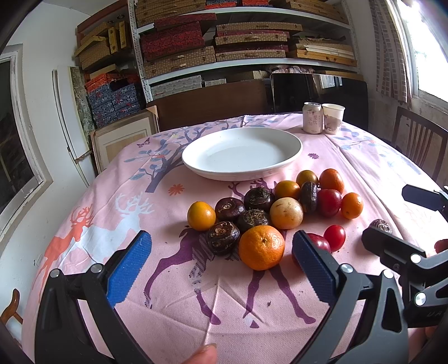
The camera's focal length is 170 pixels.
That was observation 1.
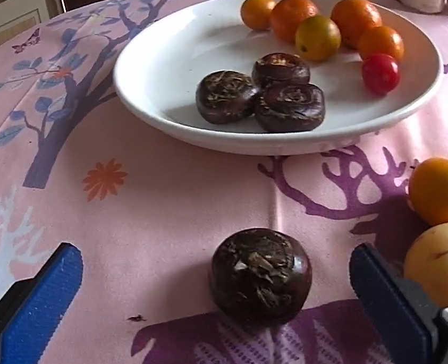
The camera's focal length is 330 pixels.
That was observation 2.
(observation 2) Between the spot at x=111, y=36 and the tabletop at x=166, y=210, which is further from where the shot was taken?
The spot at x=111, y=36

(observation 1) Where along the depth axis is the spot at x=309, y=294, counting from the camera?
12.6 centimeters

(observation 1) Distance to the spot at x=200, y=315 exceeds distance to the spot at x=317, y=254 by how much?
5.1 centimeters

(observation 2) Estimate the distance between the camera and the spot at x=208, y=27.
31.0 centimeters

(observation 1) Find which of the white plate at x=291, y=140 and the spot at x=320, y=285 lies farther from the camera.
The white plate at x=291, y=140

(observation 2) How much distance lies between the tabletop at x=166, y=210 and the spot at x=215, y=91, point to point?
7.8 centimeters

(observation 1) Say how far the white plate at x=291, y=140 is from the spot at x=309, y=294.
32.5 centimeters

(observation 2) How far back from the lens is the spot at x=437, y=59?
18.4 centimeters

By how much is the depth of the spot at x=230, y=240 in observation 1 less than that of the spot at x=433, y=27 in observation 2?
10.7 centimeters

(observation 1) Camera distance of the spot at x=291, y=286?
13.9 centimeters

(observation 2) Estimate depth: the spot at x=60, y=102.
28.0 centimeters

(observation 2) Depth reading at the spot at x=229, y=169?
19.3 centimeters

